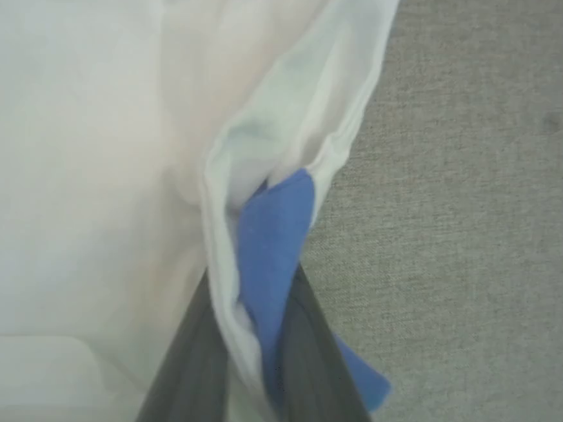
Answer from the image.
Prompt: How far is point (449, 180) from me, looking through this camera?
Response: 131 millimeters

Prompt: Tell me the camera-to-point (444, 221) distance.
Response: 133 millimeters

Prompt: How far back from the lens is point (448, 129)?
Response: 131 millimeters

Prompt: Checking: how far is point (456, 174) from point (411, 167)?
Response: 21 millimeters

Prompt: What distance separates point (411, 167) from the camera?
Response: 125 millimeters

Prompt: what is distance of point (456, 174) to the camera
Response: 132 millimeters

